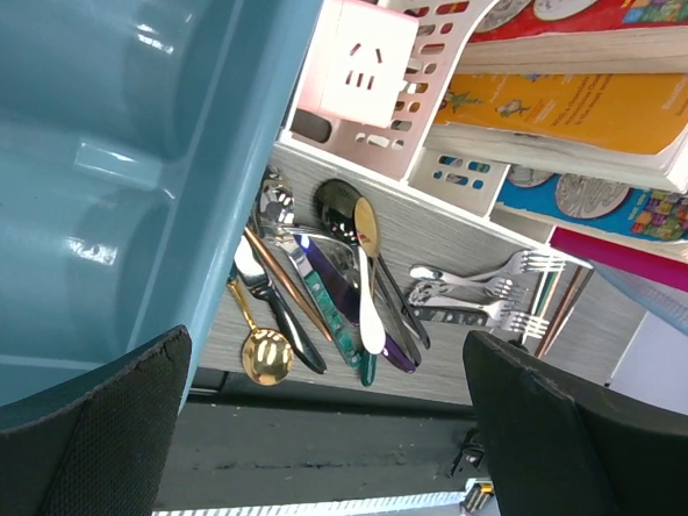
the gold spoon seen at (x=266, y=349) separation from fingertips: 21.5 cm
